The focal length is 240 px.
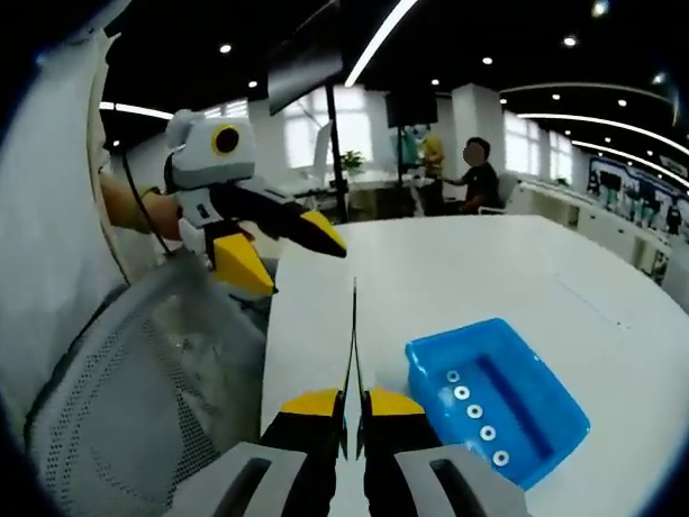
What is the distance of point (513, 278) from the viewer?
0.384 metres

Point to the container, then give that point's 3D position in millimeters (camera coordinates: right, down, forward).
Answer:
[499,408], at (151, 143, 159)

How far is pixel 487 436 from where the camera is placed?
13.5cm

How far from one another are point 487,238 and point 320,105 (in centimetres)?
409.2

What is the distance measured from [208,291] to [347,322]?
187mm

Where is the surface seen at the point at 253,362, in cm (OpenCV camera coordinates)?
(-11.1, 12.4, 25.2)

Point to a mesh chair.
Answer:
(157,380)

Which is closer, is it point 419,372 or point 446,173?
point 419,372

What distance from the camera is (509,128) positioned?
11.693 ft

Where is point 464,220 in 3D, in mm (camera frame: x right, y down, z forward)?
(423, -139, 756)

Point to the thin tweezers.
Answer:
(353,325)

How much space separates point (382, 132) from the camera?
388.1 centimetres

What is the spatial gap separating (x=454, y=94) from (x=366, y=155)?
2.020 meters

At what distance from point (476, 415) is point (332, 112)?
101.0 centimetres

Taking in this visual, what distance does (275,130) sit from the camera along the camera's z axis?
362.3cm

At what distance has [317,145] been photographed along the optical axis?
0.961m

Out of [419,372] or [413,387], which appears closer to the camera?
[419,372]

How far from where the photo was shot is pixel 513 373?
17.7 centimetres

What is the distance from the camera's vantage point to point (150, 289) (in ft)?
0.574
